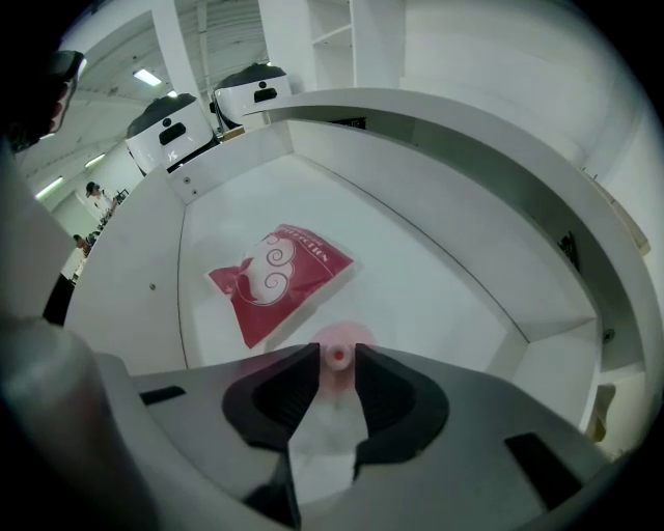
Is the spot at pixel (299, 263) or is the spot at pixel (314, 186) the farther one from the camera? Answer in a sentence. I'd go with the spot at pixel (314, 186).
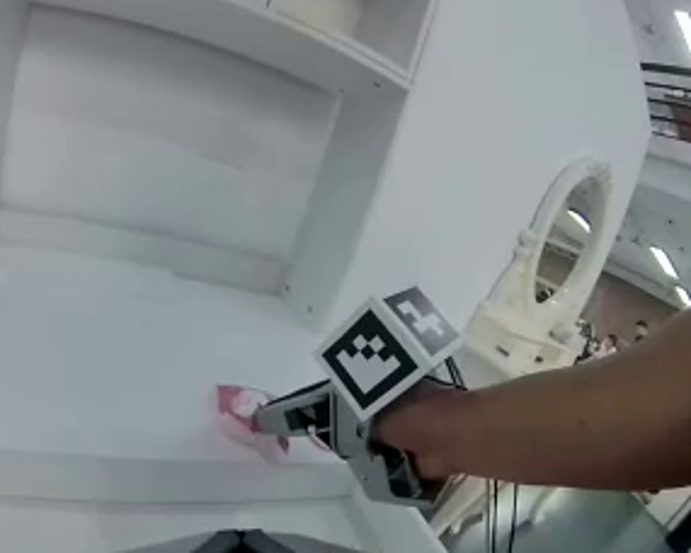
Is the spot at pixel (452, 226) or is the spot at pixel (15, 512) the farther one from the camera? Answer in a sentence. I'd go with the spot at pixel (452, 226).
